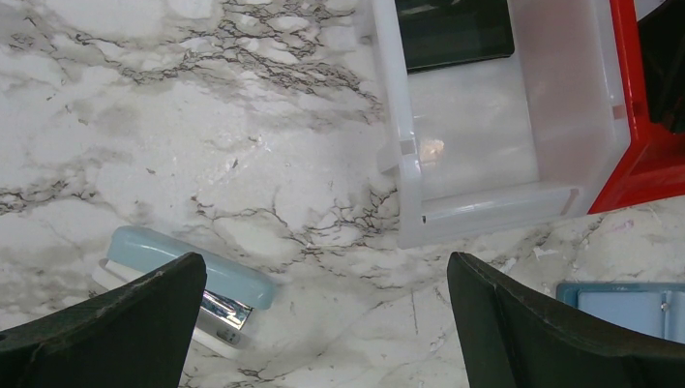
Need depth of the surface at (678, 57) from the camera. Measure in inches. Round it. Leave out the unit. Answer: 8
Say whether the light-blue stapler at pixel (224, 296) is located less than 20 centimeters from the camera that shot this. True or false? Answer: False
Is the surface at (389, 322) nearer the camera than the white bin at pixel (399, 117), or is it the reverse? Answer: white bin at pixel (399, 117)
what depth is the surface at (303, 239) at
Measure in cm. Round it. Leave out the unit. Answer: 28
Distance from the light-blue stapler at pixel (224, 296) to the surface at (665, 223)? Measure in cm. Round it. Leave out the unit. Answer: 31
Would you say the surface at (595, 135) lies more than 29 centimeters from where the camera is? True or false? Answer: False
